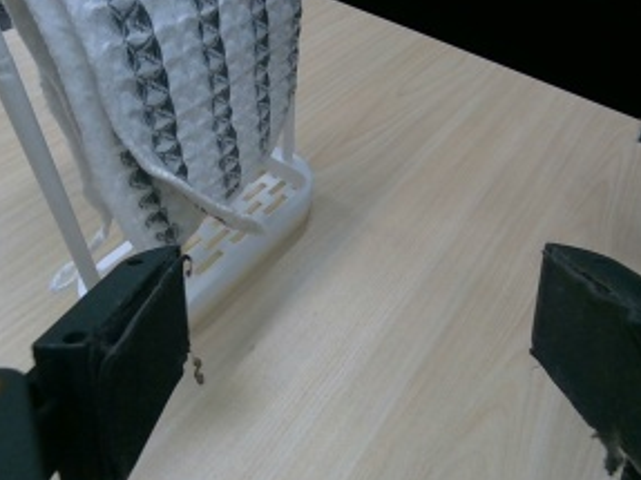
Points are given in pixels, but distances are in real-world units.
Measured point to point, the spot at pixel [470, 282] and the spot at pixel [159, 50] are 9.0 in apart.
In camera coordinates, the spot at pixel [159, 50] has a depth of 6.4 in.
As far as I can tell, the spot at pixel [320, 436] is 9.4 in from the camera.
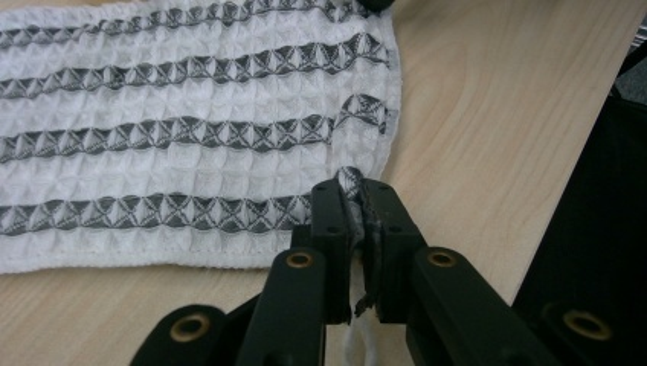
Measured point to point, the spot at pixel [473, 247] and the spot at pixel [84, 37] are 8.1 in apart.
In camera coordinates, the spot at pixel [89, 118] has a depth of 5.8 in.
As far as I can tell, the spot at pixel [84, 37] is 6.6 in from the camera.
